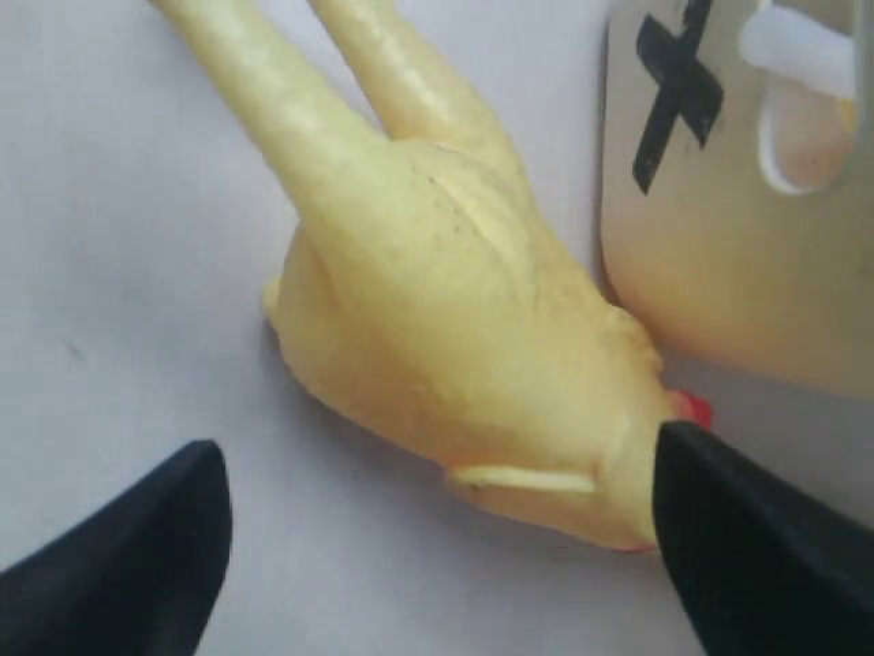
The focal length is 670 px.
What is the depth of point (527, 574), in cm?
22.7
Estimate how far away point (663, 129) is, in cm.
19.7
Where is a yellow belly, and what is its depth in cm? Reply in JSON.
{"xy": [451, 343], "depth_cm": 13.8}
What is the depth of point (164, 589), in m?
0.10
